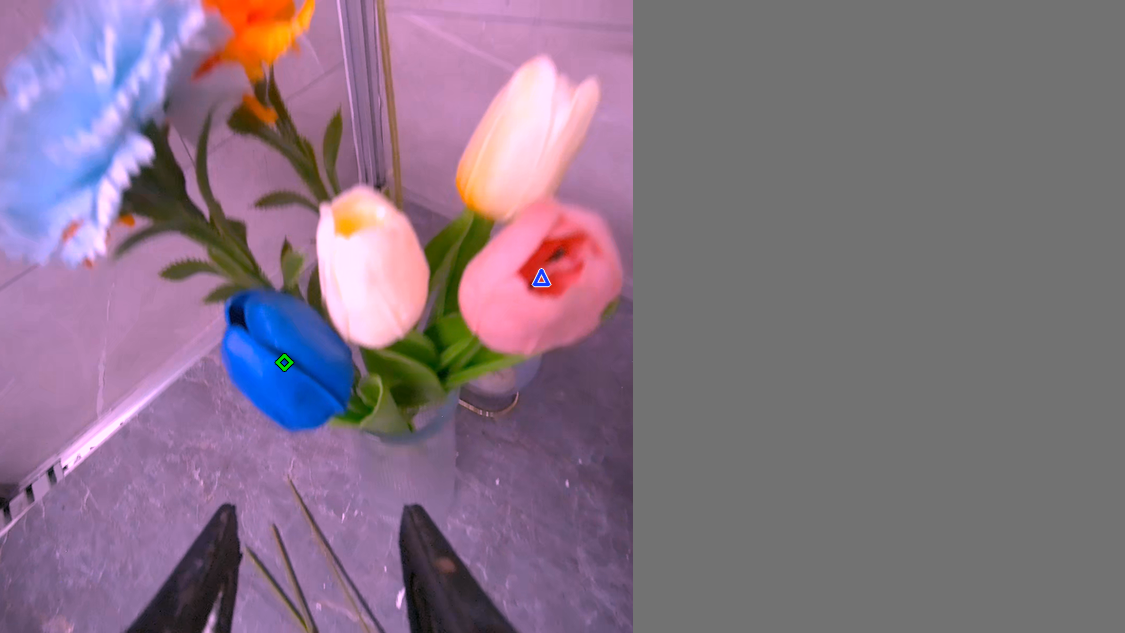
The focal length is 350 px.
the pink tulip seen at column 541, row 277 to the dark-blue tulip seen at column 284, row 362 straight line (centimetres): 6.2
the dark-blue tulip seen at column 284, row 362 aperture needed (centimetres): 2.9
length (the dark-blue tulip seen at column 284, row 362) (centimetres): 4.3
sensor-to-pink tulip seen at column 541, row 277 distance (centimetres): 8.0
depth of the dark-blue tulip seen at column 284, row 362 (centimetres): 8.8
